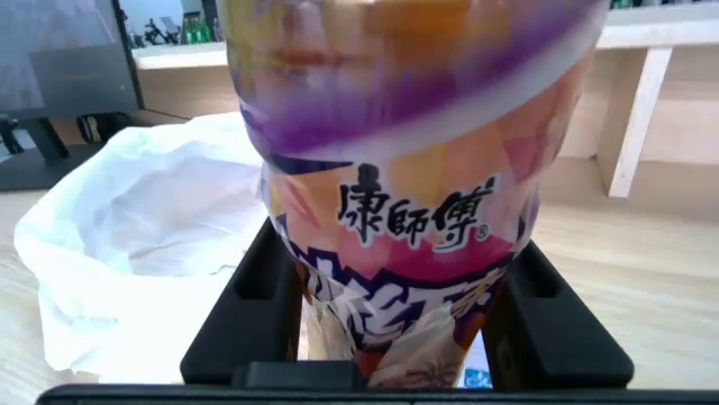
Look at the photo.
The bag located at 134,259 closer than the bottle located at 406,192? nope
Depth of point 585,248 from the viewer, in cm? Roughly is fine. around 35 centimetres
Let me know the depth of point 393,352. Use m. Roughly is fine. around 0.09 metres
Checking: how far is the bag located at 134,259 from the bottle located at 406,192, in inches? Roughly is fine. around 17 inches
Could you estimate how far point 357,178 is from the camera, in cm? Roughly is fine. around 6 centimetres
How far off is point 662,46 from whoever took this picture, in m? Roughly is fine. around 0.33 metres
